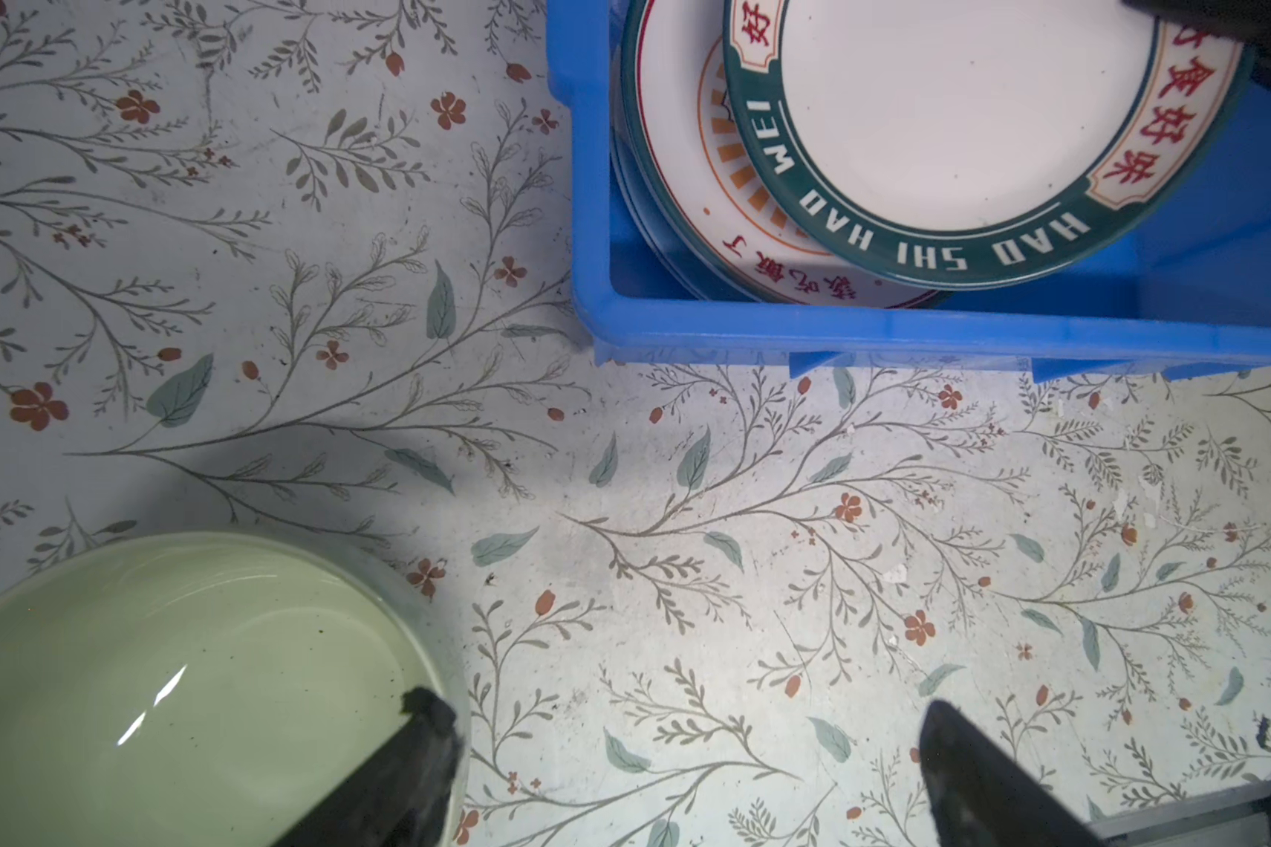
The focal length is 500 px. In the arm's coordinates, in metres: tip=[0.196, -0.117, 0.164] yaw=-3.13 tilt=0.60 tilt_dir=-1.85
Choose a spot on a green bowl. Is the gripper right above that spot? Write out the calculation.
Green bowl: at (162, 695)
Where the gripper would land: (616, 591)
Offset right in the image ≈ -0.186 m
Offset up in the image ≈ -0.032 m
Image right, in the arm's axes = (cos(yaw), sin(yaw)) = (cos(-3.13), sin(-3.13)) = (-1.000, -0.012)
Image up, in the arm's axes = (-sin(yaw), cos(yaw)) = (0.012, -1.000)
Move = offset right * image right + offset up * image up = -0.186 * (-1.000, -0.012) + (-0.032) * (0.012, -1.000) = (0.186, 0.034) m
Goal = tip + move = (0.196, -0.117) + (0.186, 0.034) = (0.382, -0.083) m
Distance to move = sqrt(0.186^2 + 0.034^2) = 0.189 m
Lined up (within 0.02 m)? 0.189 >= 0.02, so no
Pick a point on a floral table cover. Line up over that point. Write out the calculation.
Floral table cover: at (818, 501)
Where the gripper would land: (616, 591)
Offset right in the image ≈ 0.107 m
Offset up in the image ≈ 0.041 m
Image right, in the arm's axes = (cos(yaw), sin(yaw)) = (cos(-3.13), sin(-3.13)) = (-1.000, -0.012)
Image up, in the arm's axes = (-sin(yaw), cos(yaw)) = (0.012, -1.000)
Move = offset right * image right + offset up * image up = 0.107 * (-1.000, -0.012) + 0.041 * (0.012, -1.000) = (-0.107, -0.042) m
Goal = tip + move = (0.196, -0.117) + (-0.107, -0.042) = (0.089, -0.159) m
Distance to move = sqrt((-0.107)^2 + (-0.042)^2) = 0.115 m
Already lined up (within 0.02 m)? 0.115 >= 0.02, so no
